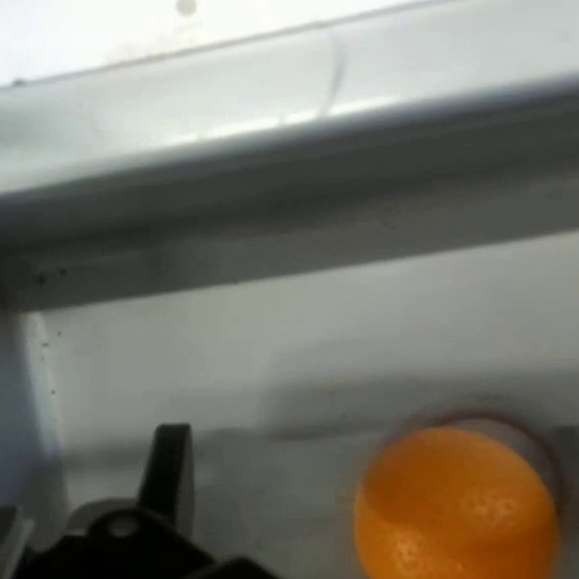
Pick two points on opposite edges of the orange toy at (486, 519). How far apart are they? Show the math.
Physical size ≈ 4.2 cm
Edges: (352, 513), (560, 523)
Size in the image = √((560 - 352)² + (523 - 513)²) = 208 px
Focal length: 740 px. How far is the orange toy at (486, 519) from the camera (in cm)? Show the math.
Distance from the camera = focal length · physical size / size in the image = 740 · 4.2 / 208 = 14.9 cm
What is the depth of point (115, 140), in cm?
10.7
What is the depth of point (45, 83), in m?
0.107
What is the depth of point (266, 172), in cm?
11.9
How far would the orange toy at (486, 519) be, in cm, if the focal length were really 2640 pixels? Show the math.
Distance from the camera = focal length · physical size / size in the image = 2640 · 4.2 / 208 = 53.3 cm
